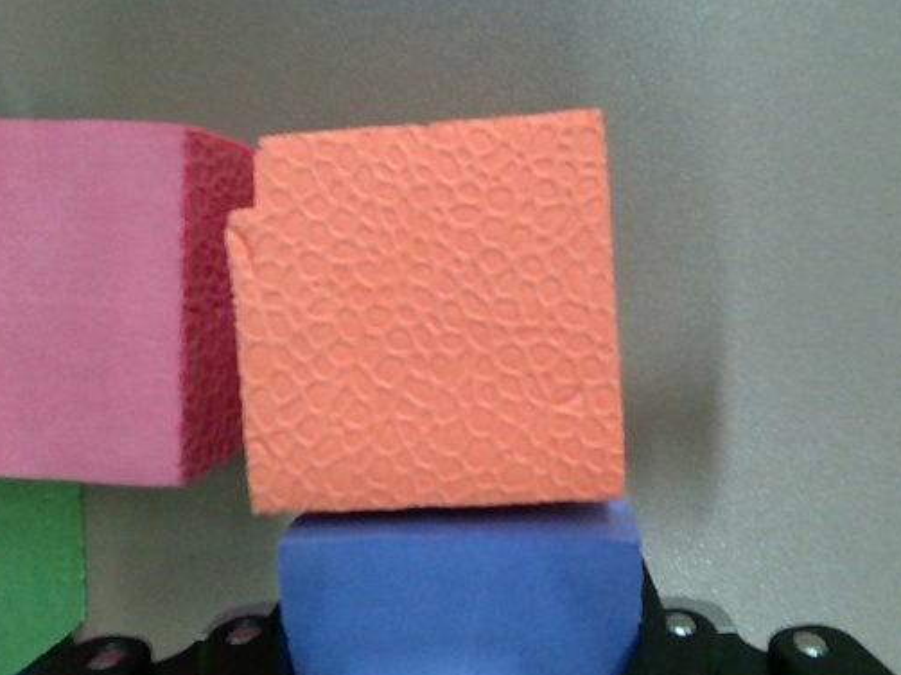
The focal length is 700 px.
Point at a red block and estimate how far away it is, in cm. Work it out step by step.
Pixel: (76, 300)
Opposite edges: (89, 482), (101, 123)
Apparent size = √((101 - 89)² + (482 - 123)²) = 359 px
Actual size ≈ 5.8 cm
Depth = focal length · actual size / apparent size = 700 · 5.8 / 359 = 11.3 cm
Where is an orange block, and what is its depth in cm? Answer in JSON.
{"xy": [428, 334], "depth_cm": 10.4}
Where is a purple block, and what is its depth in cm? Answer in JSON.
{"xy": [458, 613], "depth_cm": 10.6}
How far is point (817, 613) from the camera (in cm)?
16.5
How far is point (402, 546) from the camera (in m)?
0.105
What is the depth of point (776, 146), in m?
0.161
